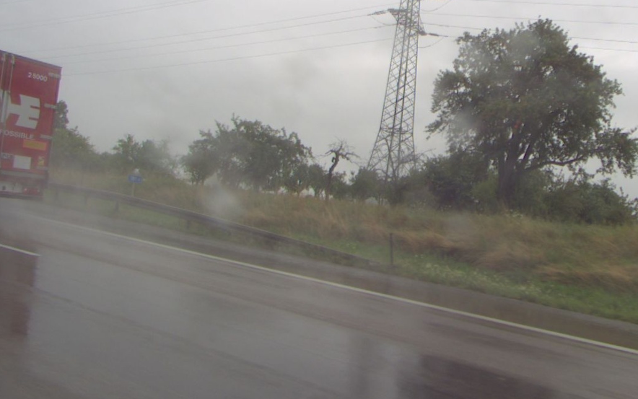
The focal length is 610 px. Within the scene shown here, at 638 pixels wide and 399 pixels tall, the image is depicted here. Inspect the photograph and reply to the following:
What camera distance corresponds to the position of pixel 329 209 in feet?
74.5

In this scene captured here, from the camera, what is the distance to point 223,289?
9.42 metres

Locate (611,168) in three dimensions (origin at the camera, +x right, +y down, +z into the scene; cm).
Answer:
(1951, -205, 3859)

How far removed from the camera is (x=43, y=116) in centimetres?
1641

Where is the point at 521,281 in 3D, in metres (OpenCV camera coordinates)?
(5.49, 2.14, 15.96)

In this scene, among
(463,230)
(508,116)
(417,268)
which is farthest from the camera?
(508,116)

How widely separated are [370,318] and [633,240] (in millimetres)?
11761

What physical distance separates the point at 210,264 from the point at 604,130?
28.9 metres

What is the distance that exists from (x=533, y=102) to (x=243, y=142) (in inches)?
799

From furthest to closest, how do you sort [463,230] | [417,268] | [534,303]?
[463,230] > [417,268] > [534,303]

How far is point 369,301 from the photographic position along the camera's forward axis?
1022cm

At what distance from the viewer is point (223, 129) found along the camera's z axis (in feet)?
144

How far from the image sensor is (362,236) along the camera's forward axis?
67.3 feet

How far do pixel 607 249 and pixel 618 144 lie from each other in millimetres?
22246

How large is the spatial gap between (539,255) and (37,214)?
13004 millimetres

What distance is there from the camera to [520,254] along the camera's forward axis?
16684mm

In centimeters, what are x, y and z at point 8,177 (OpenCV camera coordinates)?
(-724, -48, 1590)

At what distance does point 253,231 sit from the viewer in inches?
751

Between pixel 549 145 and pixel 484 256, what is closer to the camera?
pixel 484 256

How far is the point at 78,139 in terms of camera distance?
16925 mm

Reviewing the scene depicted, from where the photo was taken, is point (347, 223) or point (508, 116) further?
point (508, 116)

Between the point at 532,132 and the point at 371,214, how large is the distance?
17.3 meters
